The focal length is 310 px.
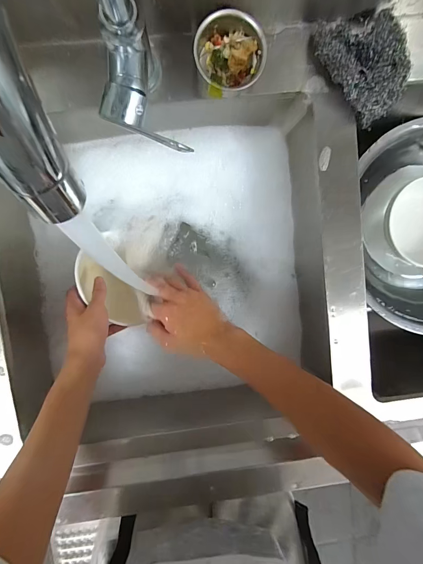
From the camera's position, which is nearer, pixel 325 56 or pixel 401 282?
pixel 325 56

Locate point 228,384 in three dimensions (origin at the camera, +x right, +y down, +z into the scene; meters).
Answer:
(0.028, 0.173, 0.527)

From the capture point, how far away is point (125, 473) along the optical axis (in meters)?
0.458

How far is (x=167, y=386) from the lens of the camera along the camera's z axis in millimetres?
521

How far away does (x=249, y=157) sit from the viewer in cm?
45.6

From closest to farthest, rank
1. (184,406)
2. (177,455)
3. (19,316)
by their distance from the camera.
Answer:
1. (19,316)
2. (177,455)
3. (184,406)

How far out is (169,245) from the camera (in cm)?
50.4

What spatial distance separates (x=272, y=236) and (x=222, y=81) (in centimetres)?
22.6

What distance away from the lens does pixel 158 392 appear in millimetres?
520

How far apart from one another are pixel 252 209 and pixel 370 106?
19.3cm

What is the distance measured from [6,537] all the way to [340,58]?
565 millimetres

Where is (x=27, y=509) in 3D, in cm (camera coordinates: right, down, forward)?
(-17.2, 21.2, 29.2)

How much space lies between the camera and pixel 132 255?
1.576 ft

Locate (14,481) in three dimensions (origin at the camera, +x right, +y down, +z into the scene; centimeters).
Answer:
(-18.8, 19.0, 29.8)

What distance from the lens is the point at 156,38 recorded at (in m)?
0.350

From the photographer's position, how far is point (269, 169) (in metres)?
0.467

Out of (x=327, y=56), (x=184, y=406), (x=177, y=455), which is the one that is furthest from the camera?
(x=184, y=406)

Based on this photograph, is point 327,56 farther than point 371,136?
No

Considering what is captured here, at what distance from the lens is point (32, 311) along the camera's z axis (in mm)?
453

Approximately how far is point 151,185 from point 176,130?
87 mm

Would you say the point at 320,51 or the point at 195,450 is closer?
the point at 320,51

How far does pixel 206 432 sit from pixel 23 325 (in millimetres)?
311

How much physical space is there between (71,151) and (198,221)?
0.217 metres
